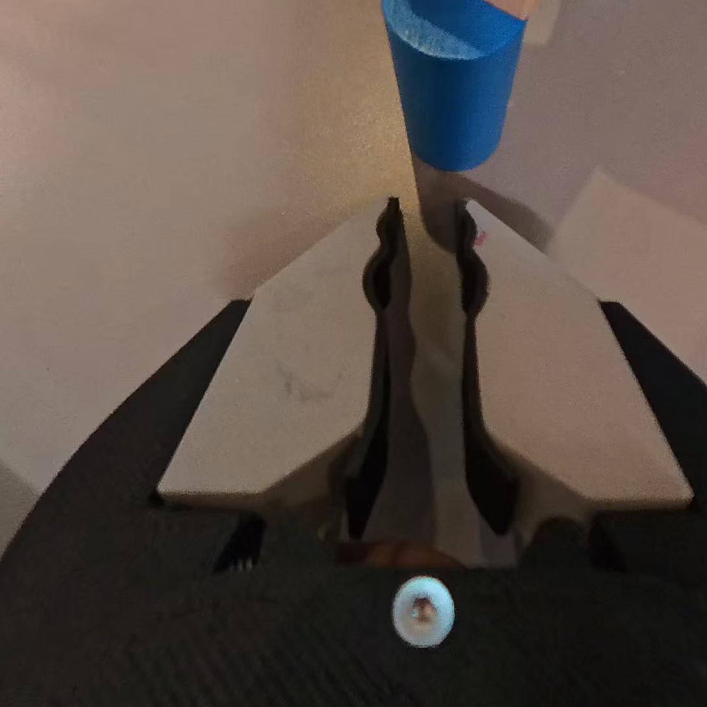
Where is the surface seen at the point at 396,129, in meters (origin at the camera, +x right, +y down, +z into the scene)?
(0.014, -0.071, 0.150)

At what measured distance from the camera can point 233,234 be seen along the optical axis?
160mm

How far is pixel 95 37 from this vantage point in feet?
0.55

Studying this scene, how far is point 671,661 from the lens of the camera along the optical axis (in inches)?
1.95

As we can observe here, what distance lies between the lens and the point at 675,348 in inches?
5.38

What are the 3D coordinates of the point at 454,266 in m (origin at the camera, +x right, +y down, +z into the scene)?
(0.031, -0.028, 0.148)

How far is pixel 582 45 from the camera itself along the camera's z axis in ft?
0.46

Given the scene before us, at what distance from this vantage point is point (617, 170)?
0.14m

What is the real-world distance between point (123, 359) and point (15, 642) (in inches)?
4.36

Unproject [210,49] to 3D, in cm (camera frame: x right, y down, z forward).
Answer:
(-4.6, -10.1, 16.1)

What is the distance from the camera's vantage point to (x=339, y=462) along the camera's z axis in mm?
74

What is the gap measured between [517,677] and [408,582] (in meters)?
0.01

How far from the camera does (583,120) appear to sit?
5.49 inches

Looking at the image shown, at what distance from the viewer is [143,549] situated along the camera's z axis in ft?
0.22
